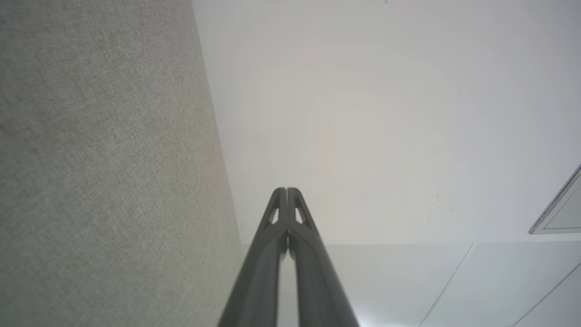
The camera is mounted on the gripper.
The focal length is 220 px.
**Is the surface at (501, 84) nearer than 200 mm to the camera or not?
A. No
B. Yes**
A

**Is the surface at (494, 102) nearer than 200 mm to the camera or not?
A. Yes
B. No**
B

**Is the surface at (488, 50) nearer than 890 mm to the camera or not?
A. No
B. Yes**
B

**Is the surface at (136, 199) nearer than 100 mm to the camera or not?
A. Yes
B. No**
B

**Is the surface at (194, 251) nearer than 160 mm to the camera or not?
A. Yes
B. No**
B

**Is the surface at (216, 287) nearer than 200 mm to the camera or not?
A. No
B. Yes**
A

